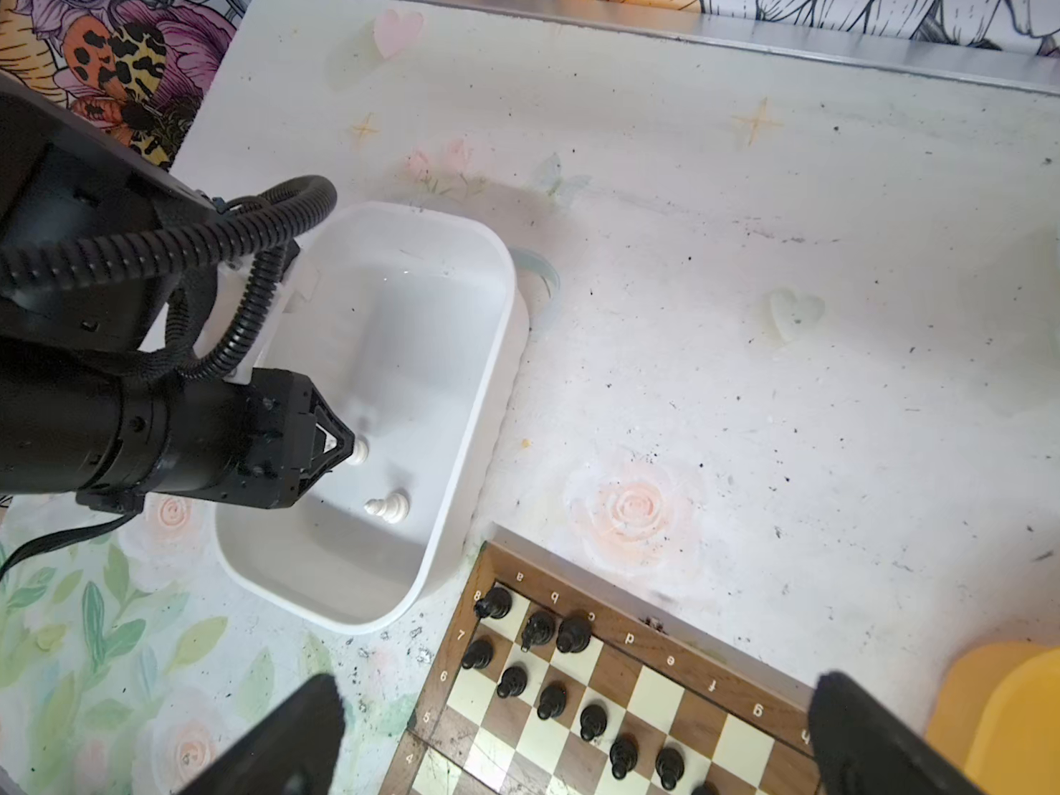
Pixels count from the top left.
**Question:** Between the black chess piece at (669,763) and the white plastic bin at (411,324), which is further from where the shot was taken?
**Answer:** white plastic bin

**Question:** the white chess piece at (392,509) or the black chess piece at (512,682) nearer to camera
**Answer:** black chess piece

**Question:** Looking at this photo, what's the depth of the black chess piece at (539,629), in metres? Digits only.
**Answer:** 0.291

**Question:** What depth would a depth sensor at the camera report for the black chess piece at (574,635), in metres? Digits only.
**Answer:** 0.286

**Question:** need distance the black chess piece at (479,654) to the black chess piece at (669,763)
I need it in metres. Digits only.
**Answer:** 0.124

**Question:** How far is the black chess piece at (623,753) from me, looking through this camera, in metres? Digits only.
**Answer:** 0.270

